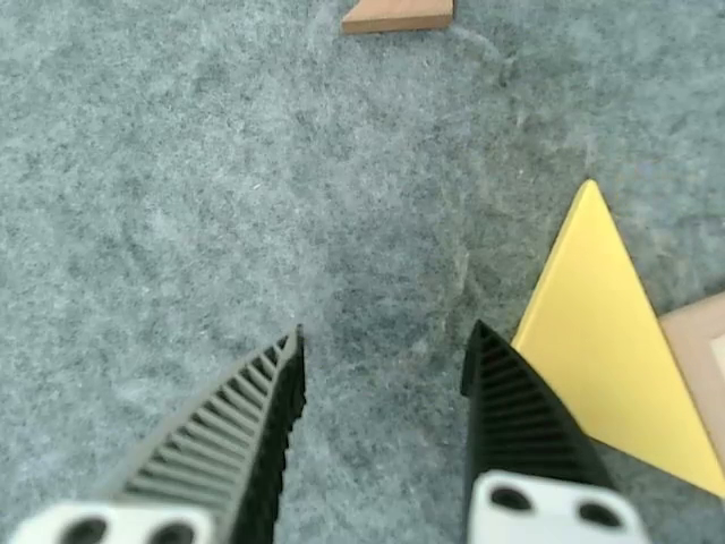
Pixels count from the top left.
What is the depth value of the spot at pixel [397, 359], in inches? A rough figure will do.
Answer:
6 inches
What is the depth value of the spot at pixel [59, 67], in inches? A rough figure will do.
Answer:
7 inches
What is the depth value of the spot at pixel [221, 362], in inches? A rough figure will do.
Answer:
7 inches
What is the depth value of the spot at pixel [339, 180], in inches? A rough figure will do.
Answer:
6 inches
What is the depth value of the spot at pixel [295, 62], in inches? A rough figure will do.
Answer:
6 inches
What is the depth value of the spot at pixel [553, 90], in inches? A rough figure will do.
Answer:
6 inches
Give me the direct distance from the spot at pixel [295, 62] to the spot at pixel [221, 362]. (Unit: inches) A rough figure will do.
Answer:
4 inches
At what distance from the camera does the spot at pixel [625, 222] appear, in inches? A rough figure will do.
Answer:
6 inches
